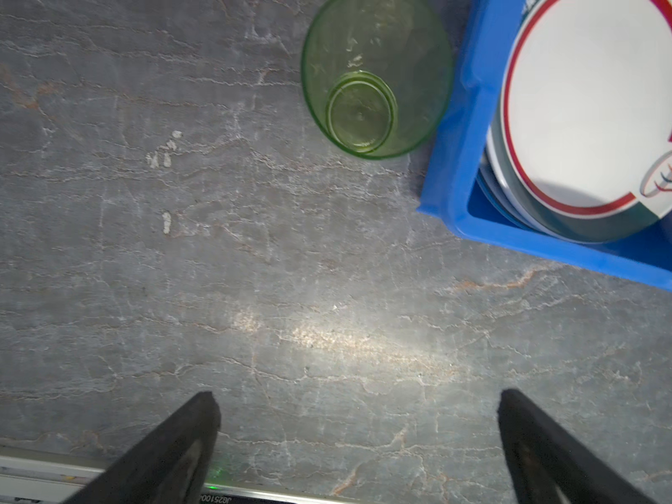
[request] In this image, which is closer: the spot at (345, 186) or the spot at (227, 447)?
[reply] the spot at (345, 186)
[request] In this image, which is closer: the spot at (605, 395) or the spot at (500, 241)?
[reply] the spot at (500, 241)
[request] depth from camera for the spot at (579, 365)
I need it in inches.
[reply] approximately 11.6 in
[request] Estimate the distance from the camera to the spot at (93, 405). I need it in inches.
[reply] approximately 11.0 in
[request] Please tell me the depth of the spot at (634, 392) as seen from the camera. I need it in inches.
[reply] approximately 12.0 in
